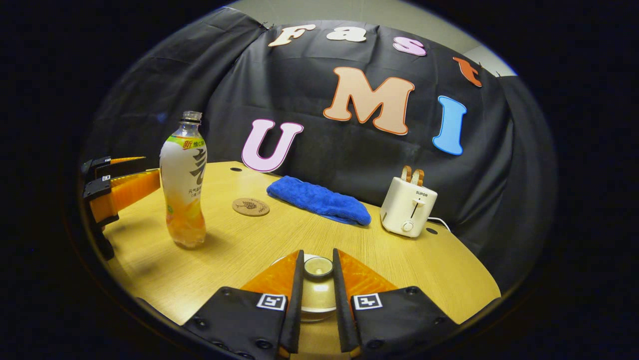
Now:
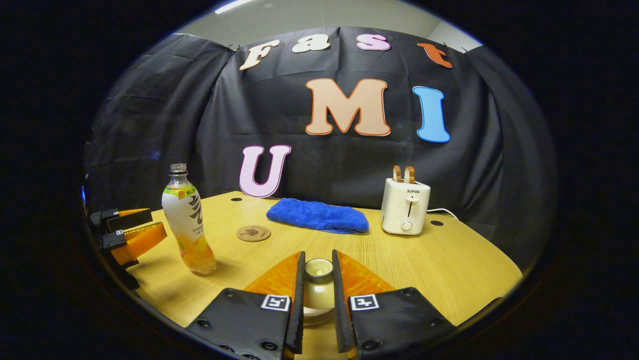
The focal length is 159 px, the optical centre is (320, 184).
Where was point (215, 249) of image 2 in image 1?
[208, 219]
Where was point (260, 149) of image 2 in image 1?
[271, 123]
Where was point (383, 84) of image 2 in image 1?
[411, 86]
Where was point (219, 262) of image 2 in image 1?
[209, 234]
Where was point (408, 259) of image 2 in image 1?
[405, 259]
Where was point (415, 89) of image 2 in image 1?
[441, 98]
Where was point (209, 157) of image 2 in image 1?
[216, 125]
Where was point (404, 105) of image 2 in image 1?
[426, 110]
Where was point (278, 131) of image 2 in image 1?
[294, 109]
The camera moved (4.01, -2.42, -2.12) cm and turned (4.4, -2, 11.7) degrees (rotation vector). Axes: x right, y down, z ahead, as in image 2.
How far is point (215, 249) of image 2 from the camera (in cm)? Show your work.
Same point in image 1: (208, 219)
Lens distortion: too large to triangulate
Depth by eye ≈ 28.3 cm
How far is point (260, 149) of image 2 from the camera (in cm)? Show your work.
Same point in image 1: (271, 123)
Lens distortion: too large to triangulate
Depth by eye ≈ 86.4 cm
